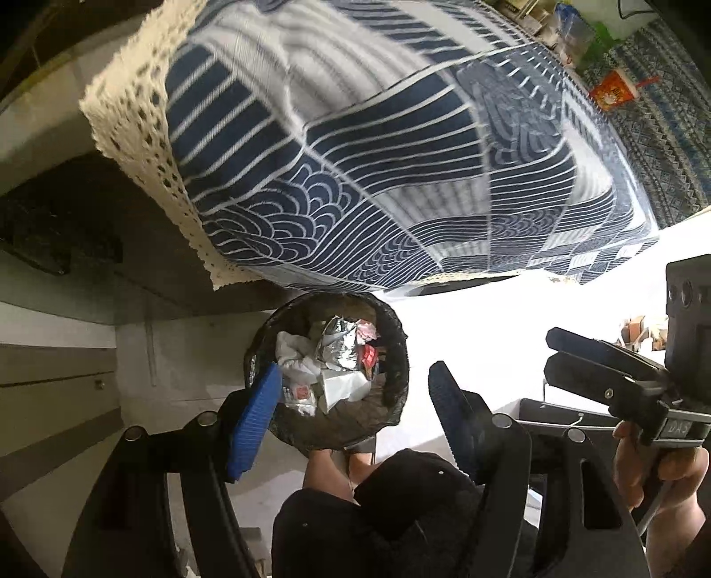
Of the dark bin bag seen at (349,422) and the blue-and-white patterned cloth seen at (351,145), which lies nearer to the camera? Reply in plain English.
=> Closer: the blue-and-white patterned cloth
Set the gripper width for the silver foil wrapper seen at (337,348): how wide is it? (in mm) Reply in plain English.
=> It measures about 60 mm.
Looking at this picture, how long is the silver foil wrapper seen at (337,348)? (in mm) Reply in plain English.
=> Approximately 86 mm.
